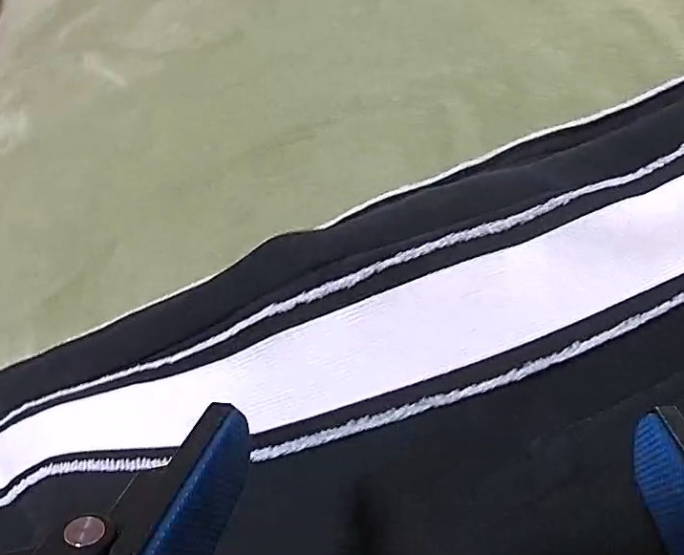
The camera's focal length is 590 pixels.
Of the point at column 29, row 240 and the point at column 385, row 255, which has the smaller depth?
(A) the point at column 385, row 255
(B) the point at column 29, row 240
(A) the point at column 385, row 255
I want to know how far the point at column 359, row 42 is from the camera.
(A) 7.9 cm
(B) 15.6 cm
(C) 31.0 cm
(C) 31.0 cm
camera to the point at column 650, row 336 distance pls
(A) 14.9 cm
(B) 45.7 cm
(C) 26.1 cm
(A) 14.9 cm
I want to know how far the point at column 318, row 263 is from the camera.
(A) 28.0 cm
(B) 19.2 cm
(B) 19.2 cm
